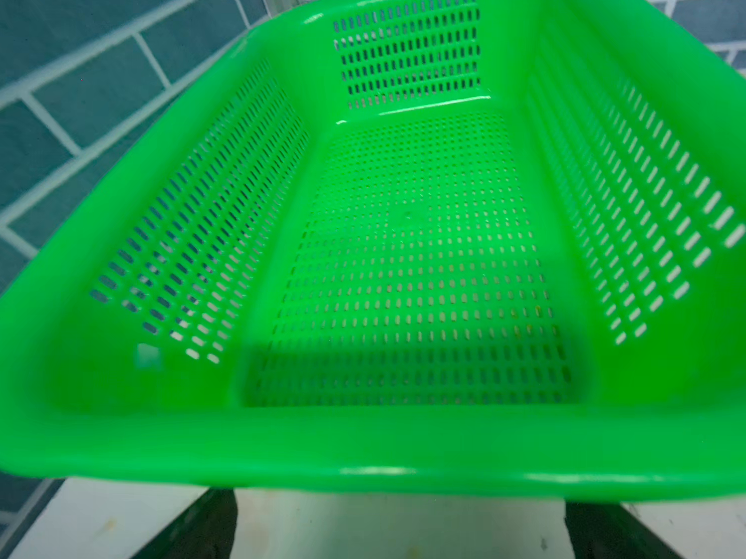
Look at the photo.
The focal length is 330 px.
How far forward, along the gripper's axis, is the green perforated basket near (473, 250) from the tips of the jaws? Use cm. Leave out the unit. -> 14.6
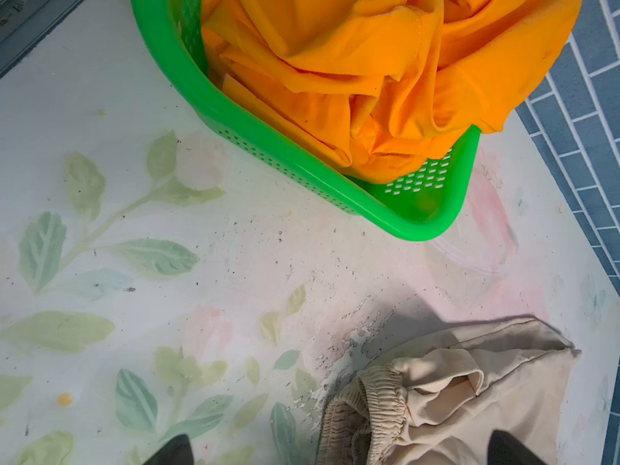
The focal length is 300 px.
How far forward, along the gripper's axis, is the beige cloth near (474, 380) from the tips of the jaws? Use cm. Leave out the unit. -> 19.3
